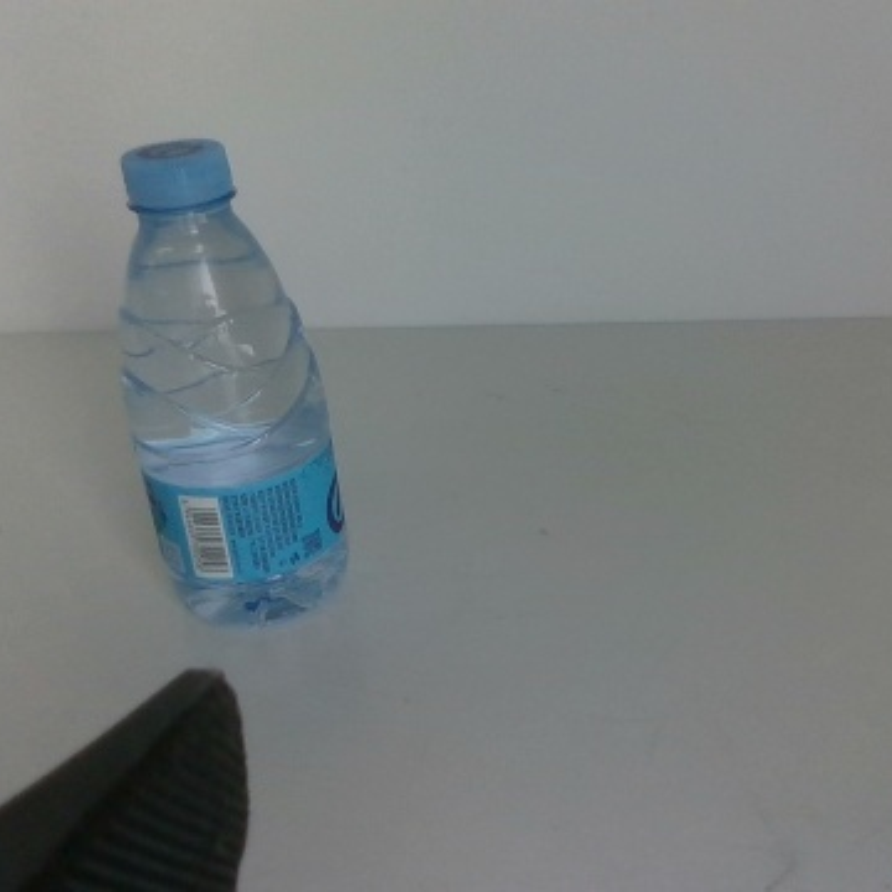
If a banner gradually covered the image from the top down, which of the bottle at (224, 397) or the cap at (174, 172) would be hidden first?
the cap
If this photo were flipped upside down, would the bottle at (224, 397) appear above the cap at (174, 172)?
yes
